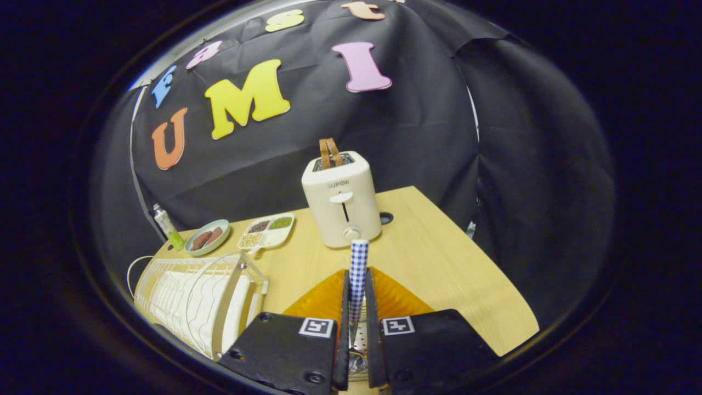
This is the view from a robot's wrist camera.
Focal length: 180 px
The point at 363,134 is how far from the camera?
roughly 556 mm

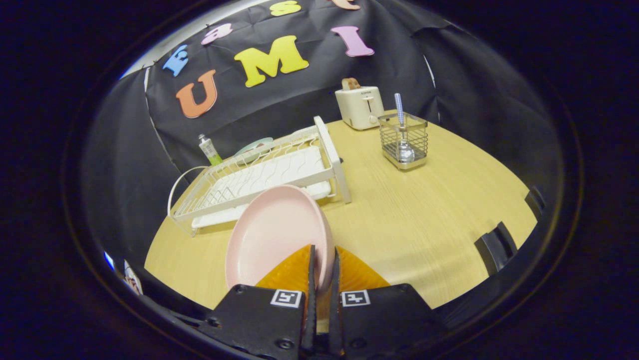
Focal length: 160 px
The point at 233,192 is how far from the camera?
roughly 394 mm

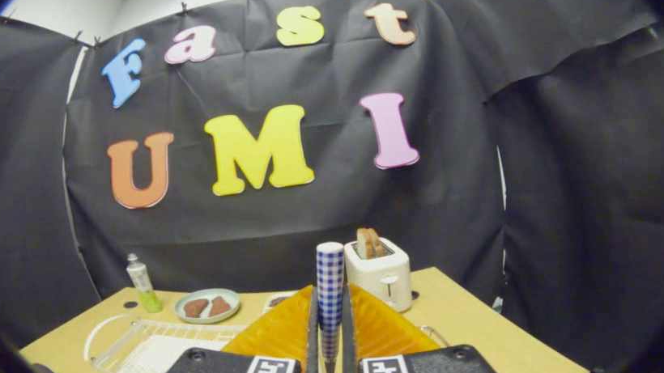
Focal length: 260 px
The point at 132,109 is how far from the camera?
roughly 755 mm

